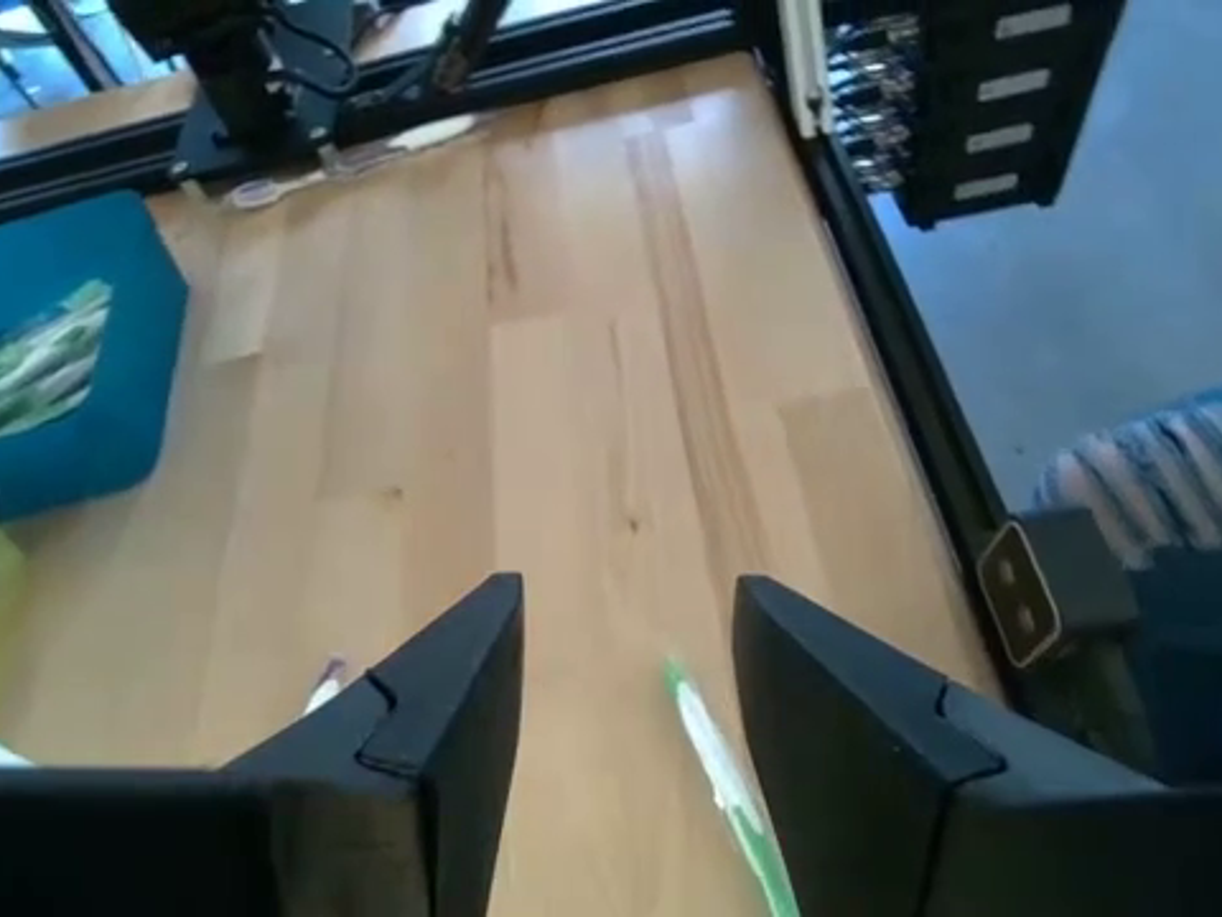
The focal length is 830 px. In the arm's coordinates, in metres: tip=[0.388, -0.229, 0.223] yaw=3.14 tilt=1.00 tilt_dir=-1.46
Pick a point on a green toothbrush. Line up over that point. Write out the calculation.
Green toothbrush: at (731, 798)
Going straight down, the gripper lands at: (698, 904)
Error right in the image ≈ 0.016 m
Error up in the image ≈ 0.033 m
Image right, in the arm's axes = (cos(yaw), sin(yaw)) = (cos(3.14), sin(3.14)) = (-1.000, 0.002)
Image up, in the arm's axes = (-sin(yaw), cos(yaw)) = (-0.002, -1.000)
Move = error right * image right + error up * image up = 0.016 * (-1.000, 0.002) + 0.033 * (-0.002, -1.000) = (-0.016, -0.033) m
New position = tip + move = (0.388, -0.229) + (-0.016, -0.033) = (0.372, -0.262) m
Length of the move = sqrt((-0.016)^2 + (-0.033)^2) = 0.037 m
Lined up before the move (within 0.02 m)? 0.037 >= 0.02, so no
